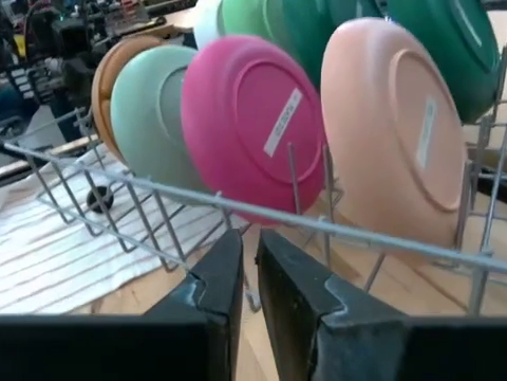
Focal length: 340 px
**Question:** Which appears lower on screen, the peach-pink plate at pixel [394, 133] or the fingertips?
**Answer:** The fingertips are lower in the image.

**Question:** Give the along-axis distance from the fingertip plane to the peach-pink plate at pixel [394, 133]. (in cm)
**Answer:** I'd say 11.4 centimetres.

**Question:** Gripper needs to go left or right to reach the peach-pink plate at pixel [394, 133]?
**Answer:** The peach-pink plate at pixel [394, 133]? right.

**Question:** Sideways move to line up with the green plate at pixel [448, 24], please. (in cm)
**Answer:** Estimate: 22.3 centimetres to the right.

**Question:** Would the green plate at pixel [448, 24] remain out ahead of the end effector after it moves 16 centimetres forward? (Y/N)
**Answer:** Y.

